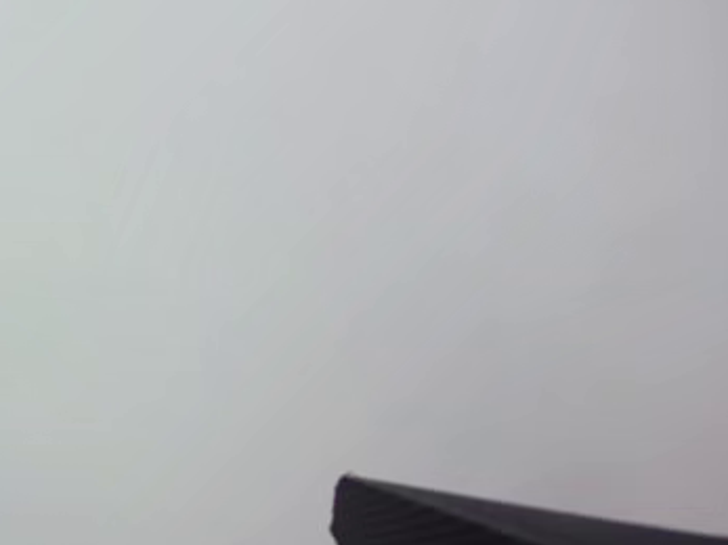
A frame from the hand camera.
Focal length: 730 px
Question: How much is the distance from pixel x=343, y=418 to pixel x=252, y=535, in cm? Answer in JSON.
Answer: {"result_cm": 11.6}

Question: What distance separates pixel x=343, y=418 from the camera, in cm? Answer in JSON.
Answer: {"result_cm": 53.9}

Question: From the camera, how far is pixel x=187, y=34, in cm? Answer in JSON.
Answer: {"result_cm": 46.8}

